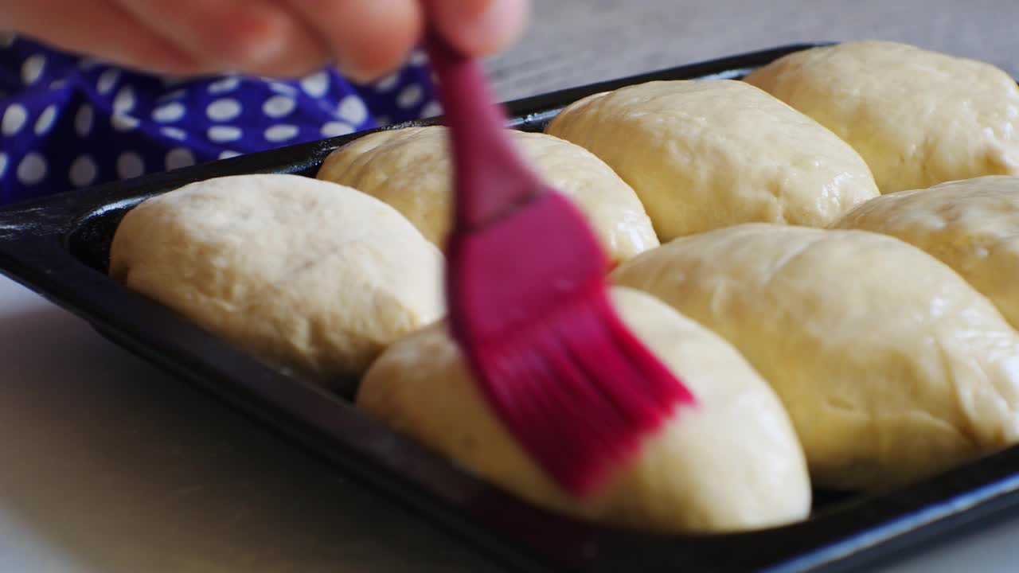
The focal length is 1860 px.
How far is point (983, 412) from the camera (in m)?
0.48
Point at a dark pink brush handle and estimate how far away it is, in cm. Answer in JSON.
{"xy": [478, 141], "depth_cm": 37.7}
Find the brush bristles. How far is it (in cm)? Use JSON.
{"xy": [578, 390], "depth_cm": 40.2}
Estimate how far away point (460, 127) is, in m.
0.38
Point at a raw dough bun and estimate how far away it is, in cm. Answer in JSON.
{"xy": [673, 463], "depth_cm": 41.1}
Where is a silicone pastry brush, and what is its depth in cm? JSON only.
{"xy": [537, 300], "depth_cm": 39.9}
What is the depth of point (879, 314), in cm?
48.1
